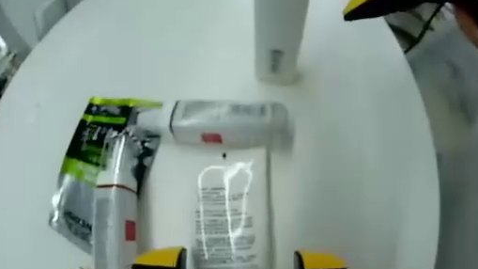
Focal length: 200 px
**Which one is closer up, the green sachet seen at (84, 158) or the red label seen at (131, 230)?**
the red label

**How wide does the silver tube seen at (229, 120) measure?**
approximately 3.2 centimetres

